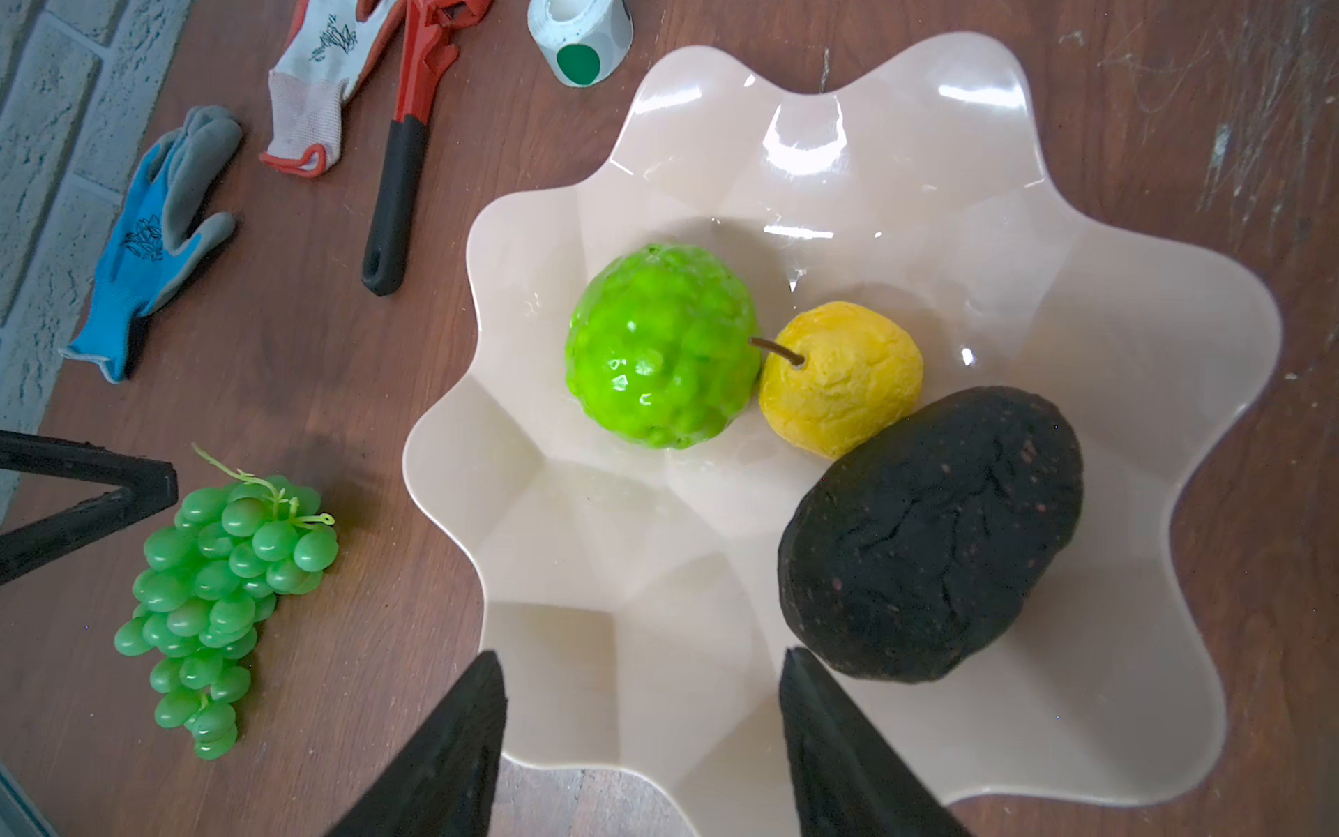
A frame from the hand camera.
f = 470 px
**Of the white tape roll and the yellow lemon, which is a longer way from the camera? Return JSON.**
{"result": "white tape roll"}

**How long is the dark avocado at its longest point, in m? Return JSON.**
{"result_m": 0.087}

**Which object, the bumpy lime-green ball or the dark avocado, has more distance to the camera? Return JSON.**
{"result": "bumpy lime-green ball"}

